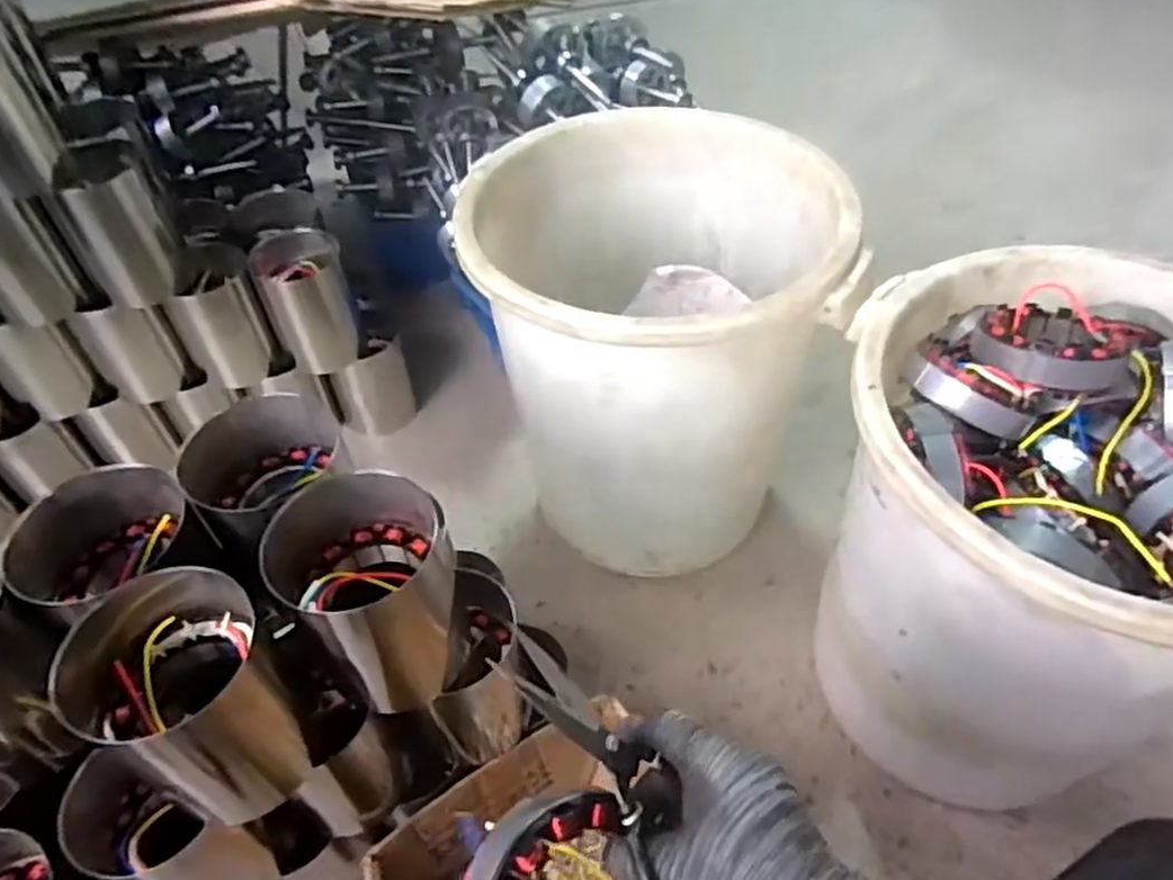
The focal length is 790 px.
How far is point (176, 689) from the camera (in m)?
0.525
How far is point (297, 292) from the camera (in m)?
1.079
